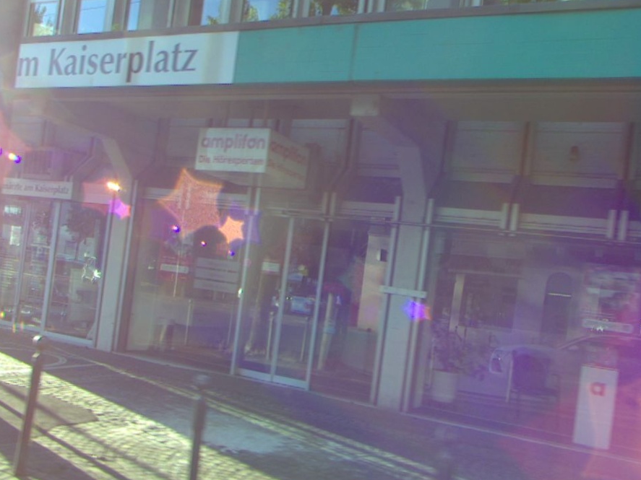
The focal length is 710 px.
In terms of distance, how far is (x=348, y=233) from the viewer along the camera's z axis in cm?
1523

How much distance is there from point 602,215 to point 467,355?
8.55 feet

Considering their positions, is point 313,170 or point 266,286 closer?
point 313,170

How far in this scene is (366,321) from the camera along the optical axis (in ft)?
31.9

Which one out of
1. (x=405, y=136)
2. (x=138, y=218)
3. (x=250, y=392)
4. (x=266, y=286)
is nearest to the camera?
(x=405, y=136)

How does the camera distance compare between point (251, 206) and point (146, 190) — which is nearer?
point (251, 206)

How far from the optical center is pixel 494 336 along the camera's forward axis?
11.2 metres

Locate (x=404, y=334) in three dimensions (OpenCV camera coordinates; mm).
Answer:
(1029, 1131, 8822)

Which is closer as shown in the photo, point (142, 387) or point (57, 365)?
point (142, 387)

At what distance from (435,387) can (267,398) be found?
2344 millimetres

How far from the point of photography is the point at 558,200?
863 cm

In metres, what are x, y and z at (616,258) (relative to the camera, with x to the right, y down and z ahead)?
(5.33, 0.33, 13.17)

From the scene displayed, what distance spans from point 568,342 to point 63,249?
8.27 m

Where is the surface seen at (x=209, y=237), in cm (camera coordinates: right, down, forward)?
(-203, -3, 1289)

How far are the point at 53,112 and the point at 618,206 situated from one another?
709 centimetres

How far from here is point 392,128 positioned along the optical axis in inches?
303

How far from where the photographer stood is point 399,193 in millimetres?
9439

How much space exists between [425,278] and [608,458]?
279 cm

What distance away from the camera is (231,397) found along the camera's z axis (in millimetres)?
8501

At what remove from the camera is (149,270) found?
1142 cm

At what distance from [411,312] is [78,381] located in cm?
410

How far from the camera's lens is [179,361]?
10767 mm

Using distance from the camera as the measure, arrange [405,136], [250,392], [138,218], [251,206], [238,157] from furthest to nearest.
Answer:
[138,218]
[251,206]
[250,392]
[238,157]
[405,136]
